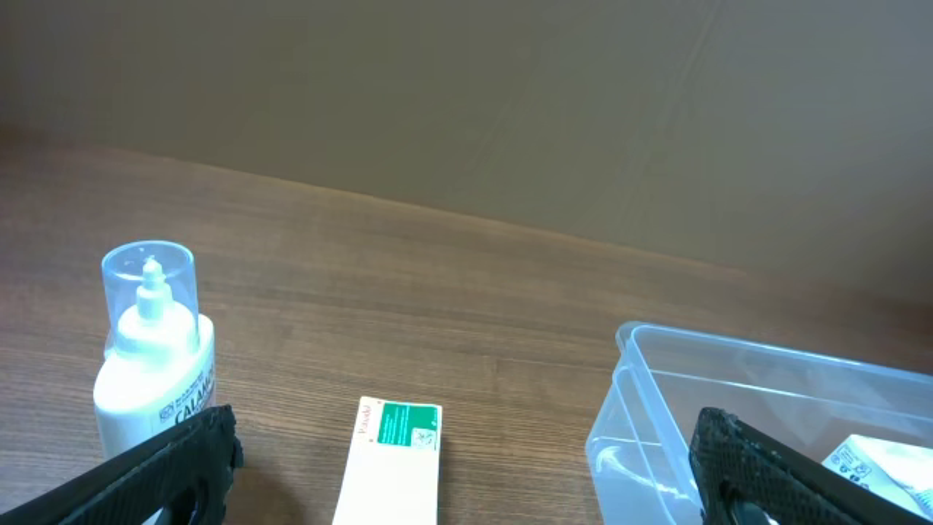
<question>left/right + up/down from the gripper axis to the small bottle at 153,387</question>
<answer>Move 124 millimeters left and 53 millimeters down.</answer>
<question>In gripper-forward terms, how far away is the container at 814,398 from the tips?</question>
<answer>Looks like 176 millimeters.</answer>
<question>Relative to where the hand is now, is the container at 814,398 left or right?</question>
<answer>Going by the photo, right.</answer>
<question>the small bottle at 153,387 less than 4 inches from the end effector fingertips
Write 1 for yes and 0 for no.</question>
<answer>0</answer>
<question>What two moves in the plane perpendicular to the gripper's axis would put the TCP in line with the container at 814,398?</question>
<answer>Move the gripper 235 millimeters right and 150 millimeters down.</answer>
